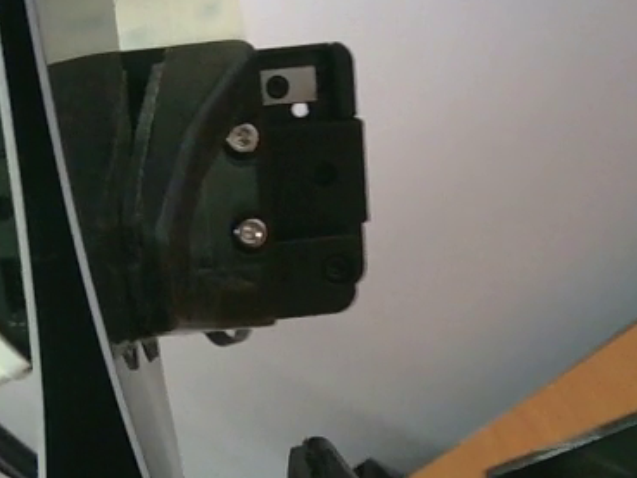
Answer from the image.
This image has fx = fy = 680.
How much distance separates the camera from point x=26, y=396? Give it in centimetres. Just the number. 72.5
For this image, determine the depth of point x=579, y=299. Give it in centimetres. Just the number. 69.1
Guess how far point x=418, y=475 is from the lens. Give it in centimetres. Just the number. 66.9
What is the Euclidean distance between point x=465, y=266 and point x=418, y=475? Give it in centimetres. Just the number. 20.6
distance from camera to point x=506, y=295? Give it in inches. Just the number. 27.2
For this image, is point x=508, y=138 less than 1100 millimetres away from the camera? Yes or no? Yes
